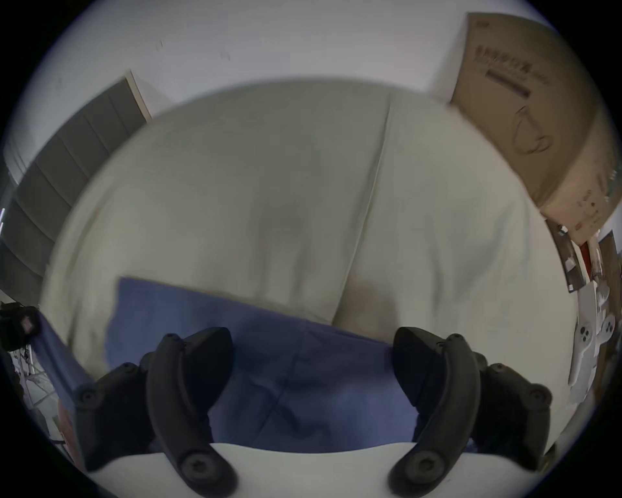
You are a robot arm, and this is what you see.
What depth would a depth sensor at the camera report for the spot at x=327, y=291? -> Approximately 10.9cm.
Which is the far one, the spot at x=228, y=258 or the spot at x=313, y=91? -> The spot at x=313, y=91.
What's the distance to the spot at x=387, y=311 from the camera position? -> Approximately 10.0cm.
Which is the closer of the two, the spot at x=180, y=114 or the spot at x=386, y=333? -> The spot at x=386, y=333.
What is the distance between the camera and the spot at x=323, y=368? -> Approximately 8.9cm.
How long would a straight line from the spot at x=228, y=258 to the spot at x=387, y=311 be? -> Approximately 11.1cm.
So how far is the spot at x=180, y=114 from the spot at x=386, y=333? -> Approximately 68.3cm.
